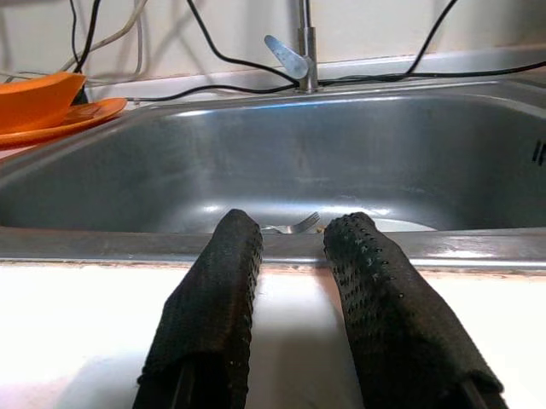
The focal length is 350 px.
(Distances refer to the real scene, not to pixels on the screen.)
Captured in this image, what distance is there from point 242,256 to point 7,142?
420mm

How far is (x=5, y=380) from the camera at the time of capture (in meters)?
0.095

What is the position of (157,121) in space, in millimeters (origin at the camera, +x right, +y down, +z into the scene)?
(-166, -113, 487)

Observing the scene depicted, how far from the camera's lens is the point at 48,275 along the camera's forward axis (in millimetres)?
130

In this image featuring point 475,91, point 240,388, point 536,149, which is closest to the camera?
point 240,388

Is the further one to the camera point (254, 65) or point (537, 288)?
point (254, 65)

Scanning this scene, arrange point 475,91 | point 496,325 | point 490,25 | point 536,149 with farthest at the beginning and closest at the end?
point 490,25 → point 475,91 → point 536,149 → point 496,325

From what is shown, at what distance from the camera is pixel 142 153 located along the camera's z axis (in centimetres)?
47.1

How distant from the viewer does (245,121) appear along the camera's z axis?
0.499m

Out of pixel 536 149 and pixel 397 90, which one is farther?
pixel 397 90

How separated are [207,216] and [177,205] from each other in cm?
5.0

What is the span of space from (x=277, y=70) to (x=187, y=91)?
0.166 meters

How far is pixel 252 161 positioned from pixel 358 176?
0.523 feet

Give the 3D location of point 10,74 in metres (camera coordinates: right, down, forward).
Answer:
(-0.504, -0.242, 0.650)

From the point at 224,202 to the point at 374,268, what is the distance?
0.477m

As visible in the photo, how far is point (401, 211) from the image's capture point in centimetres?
48.1

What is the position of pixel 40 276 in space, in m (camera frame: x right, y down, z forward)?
(-0.089, 0.029, 0.130)

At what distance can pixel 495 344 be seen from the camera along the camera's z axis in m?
0.084

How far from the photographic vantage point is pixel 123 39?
0.593 meters

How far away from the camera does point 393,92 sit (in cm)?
45.9

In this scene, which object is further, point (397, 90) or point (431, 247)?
point (397, 90)

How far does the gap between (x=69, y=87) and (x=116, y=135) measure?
7.8 cm

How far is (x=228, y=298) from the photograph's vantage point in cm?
6.5
